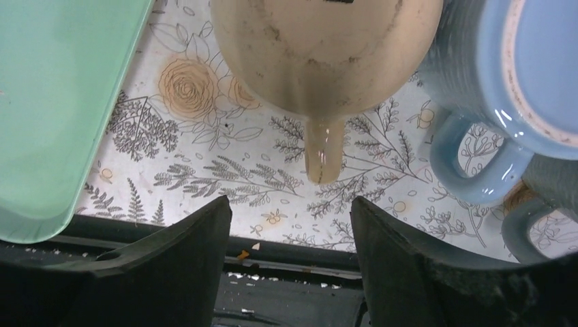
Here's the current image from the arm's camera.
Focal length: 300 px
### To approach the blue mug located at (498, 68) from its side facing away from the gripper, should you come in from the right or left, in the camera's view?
right

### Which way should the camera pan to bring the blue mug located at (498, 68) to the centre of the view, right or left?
right

